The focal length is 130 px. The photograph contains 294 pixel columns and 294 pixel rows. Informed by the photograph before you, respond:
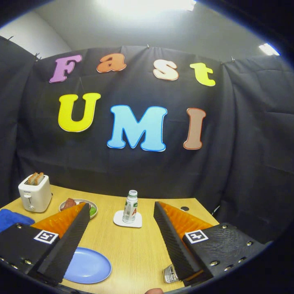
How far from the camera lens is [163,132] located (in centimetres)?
80.2

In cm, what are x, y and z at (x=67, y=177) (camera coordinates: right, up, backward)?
(-54.9, -24.4, -79.0)

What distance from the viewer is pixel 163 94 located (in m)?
0.787

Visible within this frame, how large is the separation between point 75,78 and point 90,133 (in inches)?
19.48

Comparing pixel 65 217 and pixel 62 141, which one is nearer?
pixel 65 217

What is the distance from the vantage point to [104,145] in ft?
2.586

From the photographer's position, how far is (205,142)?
0.820 m

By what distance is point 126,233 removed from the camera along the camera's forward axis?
0.456 m

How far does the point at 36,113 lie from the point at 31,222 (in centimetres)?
88.2

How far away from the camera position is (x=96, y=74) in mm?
749

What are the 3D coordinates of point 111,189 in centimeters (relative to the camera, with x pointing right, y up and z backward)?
(-22.8, -31.9, -81.5)

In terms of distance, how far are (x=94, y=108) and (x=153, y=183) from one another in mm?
660

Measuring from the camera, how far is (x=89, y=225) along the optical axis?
1.527 ft

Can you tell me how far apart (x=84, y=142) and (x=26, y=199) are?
53.0cm

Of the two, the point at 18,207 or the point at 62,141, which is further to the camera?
the point at 62,141

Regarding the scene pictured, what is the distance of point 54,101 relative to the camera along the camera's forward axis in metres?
0.742
